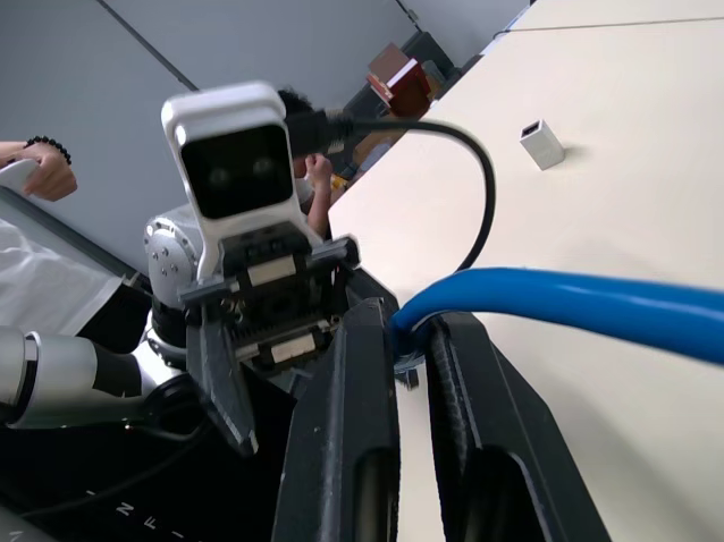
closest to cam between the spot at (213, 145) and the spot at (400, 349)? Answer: spot at (400, 349)
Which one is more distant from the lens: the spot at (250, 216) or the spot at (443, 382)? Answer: spot at (250, 216)
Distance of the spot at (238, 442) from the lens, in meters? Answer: 0.126
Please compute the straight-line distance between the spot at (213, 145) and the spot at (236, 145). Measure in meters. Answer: 0.008
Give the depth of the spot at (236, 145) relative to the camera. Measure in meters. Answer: 0.161
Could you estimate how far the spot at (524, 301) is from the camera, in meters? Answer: 0.061
